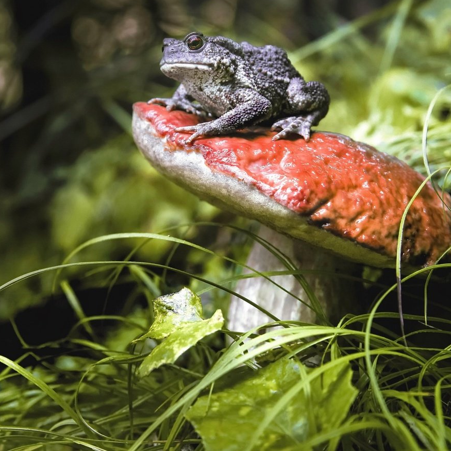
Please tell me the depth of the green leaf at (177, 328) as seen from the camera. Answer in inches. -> The camera is 9.7 inches from the green leaf at (177, 328).
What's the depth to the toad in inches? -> Roughly 11.5 inches.
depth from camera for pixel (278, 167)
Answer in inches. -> That's 10.0 inches.
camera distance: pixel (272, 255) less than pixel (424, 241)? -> No
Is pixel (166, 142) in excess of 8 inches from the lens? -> Yes
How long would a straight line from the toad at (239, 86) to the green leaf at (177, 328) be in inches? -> Best guess: 4.9 inches.
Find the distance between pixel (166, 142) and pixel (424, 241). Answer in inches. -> Somewhere around 4.9 inches.
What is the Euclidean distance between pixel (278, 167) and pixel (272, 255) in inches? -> Straight line: 3.5 inches.
